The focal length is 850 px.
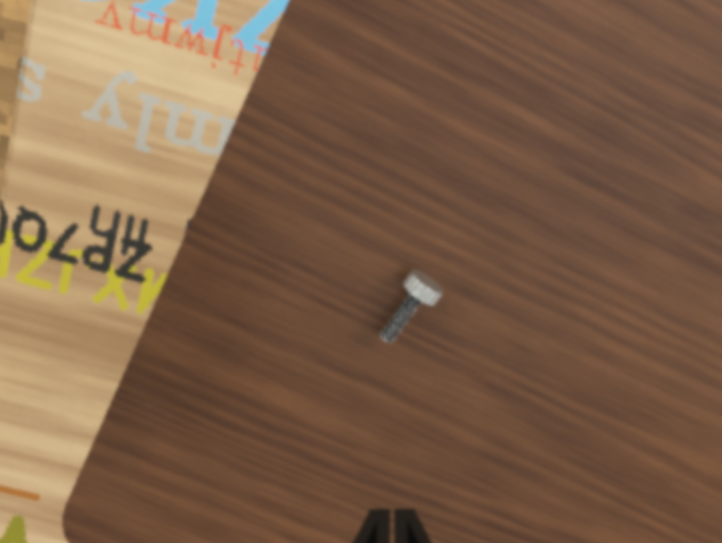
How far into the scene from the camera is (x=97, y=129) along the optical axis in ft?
0.681

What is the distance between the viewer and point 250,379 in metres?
0.227

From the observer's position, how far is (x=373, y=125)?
20.5cm

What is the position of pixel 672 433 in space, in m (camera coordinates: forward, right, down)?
(0.229, 0.085, 0.044)

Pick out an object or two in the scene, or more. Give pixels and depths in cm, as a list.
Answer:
- bolt (419, 292): 20.8 cm

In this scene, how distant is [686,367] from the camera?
222mm

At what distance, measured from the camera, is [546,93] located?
20.1cm

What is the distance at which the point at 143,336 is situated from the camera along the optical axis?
22.4 cm

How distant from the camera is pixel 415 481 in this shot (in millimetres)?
236

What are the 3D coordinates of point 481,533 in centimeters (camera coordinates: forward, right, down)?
(24.1, 3.4, 7.5)

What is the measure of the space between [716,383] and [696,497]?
0.117 ft

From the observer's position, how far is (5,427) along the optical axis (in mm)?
234
